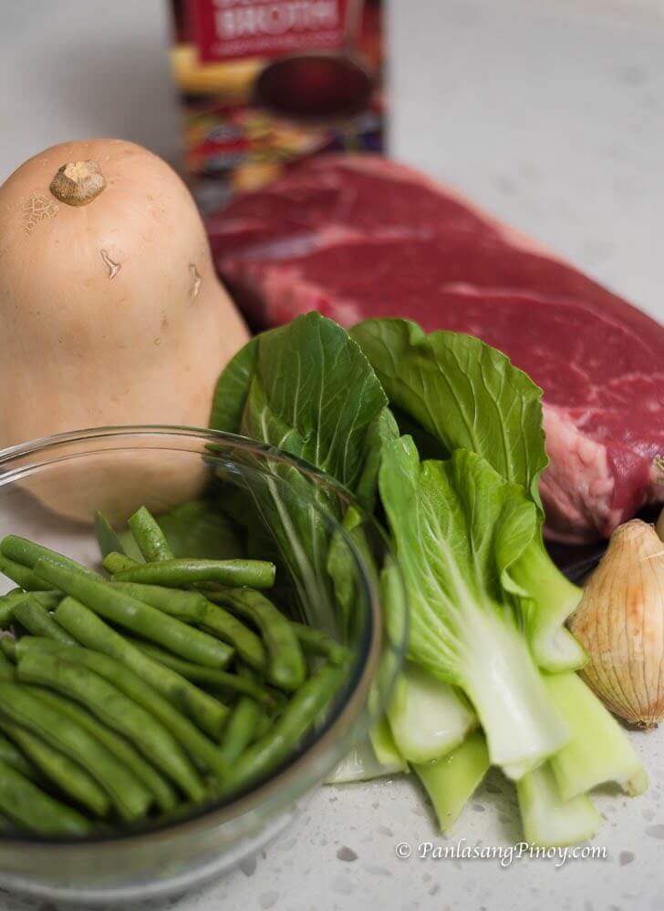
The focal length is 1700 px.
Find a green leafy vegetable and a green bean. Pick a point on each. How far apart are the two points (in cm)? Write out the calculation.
Green leafy vegetable: at (491, 431), depth ≈ 60.0 cm
Green bean: at (139, 617), depth ≈ 54.5 cm
Offset across the image ≈ 13.3 cm
Depth offset = 60.0 - 54.5 = 5.5 cm
Total distance = sqrt(offset across the image^2 + depth offset^2) = sqrt(13.3^2 + 5.5^2) = 14.4 cm
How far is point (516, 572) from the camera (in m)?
0.580
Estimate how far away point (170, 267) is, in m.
0.613
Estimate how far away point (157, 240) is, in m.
0.607
